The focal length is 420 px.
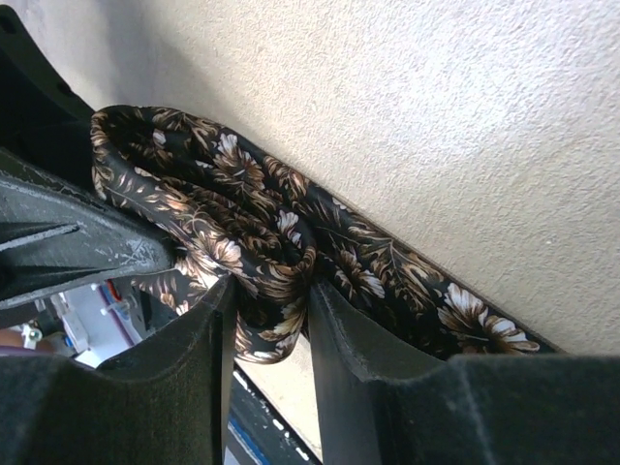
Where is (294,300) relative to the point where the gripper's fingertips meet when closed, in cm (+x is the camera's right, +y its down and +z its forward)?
(0.8, 0.4, -1.6)

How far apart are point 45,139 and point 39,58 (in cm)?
3.7

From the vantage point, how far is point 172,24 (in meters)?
0.16

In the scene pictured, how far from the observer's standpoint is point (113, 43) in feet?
0.66

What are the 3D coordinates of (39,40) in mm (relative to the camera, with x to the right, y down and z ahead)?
(-195, -139, 288)

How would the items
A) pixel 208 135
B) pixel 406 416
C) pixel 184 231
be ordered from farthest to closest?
1. pixel 208 135
2. pixel 184 231
3. pixel 406 416

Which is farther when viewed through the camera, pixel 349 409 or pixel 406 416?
pixel 349 409

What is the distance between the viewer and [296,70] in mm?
121

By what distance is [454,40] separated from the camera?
3.44 inches

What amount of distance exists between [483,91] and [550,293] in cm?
4.5

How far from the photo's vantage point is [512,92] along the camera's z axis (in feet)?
0.28

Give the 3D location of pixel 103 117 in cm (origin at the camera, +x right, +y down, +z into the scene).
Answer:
(-7.7, -4.2, 15.0)

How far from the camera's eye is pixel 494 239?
9.9 centimetres

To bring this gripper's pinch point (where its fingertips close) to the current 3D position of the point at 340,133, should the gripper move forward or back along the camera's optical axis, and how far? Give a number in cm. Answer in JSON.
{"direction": "back", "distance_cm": 3.0}

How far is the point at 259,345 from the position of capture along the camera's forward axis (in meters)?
0.14

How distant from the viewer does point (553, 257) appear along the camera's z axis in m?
0.09

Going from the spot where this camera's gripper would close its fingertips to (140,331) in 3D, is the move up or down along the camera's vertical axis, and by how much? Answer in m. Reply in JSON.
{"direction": "down", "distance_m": 0.077}

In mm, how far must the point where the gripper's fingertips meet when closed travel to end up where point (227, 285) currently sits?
28

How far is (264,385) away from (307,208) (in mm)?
141

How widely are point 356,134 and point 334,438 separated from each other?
0.07 m

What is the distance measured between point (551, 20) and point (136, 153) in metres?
0.13

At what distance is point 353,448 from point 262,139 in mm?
106

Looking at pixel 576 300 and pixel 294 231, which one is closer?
pixel 576 300

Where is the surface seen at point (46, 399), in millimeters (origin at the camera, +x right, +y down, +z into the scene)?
(-21, 13, 31)

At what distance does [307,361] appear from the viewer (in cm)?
18.9

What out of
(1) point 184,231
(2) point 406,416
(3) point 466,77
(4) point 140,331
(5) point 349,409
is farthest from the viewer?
(4) point 140,331

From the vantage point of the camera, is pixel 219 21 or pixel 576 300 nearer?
pixel 576 300
